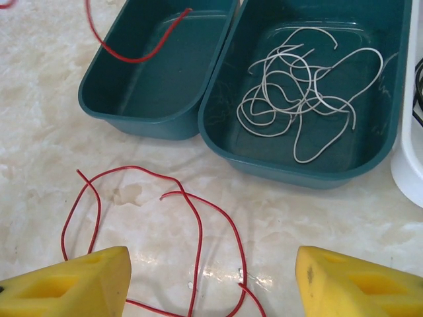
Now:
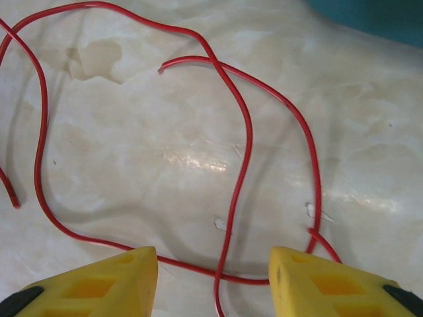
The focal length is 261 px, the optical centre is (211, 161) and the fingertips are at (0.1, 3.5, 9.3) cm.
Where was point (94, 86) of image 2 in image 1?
[126, 208]
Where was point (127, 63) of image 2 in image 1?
[144, 195]
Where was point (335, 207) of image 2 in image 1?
[254, 270]
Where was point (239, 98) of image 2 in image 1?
[195, 210]
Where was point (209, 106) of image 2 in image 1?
[185, 216]
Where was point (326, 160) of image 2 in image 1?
[247, 242]
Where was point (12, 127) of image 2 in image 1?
[78, 232]
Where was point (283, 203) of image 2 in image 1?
[226, 269]
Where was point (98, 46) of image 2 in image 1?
[130, 187]
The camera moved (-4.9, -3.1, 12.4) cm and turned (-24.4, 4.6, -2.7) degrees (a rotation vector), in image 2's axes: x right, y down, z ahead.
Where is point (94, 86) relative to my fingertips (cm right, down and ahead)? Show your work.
In image 1: (126, 208)
Lens distortion: small
Corrected for the turn = (126, 208) rotated by (24.4, -4.6, 2.7) degrees = (101, 90)
Parallax in x = 101 − 94 = 7 px, too small to triangulate
Estimated depth ≈ 16.3 cm
Right of the camera = (x − centre x) × depth ÷ focal length = (94 − 211) × 16.3 ÷ 261 = -7.3 cm
Down from the camera = (y − centre y) × depth ÷ focal length = (86 − 161) × 16.3 ÷ 261 = -4.7 cm
From the fingertips = (right, down, depth) − fingertips = (-7.3, -4.7, 16.3) − (0.1, 3.5, 9.3) = (-7.4, -8.2, 7.0) cm
Would the fingertips close on that exact spot? no
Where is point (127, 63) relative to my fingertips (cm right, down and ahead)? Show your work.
In image 1: (144, 195)
Lens distortion: small
Corrected for the turn = (144, 195) rotated by (24.4, -4.6, 2.7) degrees = (119, 77)
Parallax in y = 77 − 63 = 14 px
Pixels from centre = 77 − 161 = -84 px
Depth = (focal length × move down − pixels from centre × move ahead) ÷ parallax = (261 × (-3.1) − (-84) × 12.4) ÷ 14 = (-809.1 − (-1041.6)) ÷ 14 = 232.5 ÷ 14 = 16.6 cm
Right of the camera = (x − centre x) × depth ÷ focal length = (127 − 211) × 16.6 ÷ 261 = -5.3 cm
Down from the camera = (y − centre y) × depth ÷ focal length = (63 − 161) × 16.6 ÷ 261 = -6.2 cm
From the fingertips = (right, down, depth) − fingertips = (-5.3, -6.2, 16.6) − (0.1, 3.5, 9.3) = (-5.4, -9.7, 7.3) cm
Would the fingertips close on that exact spot? no
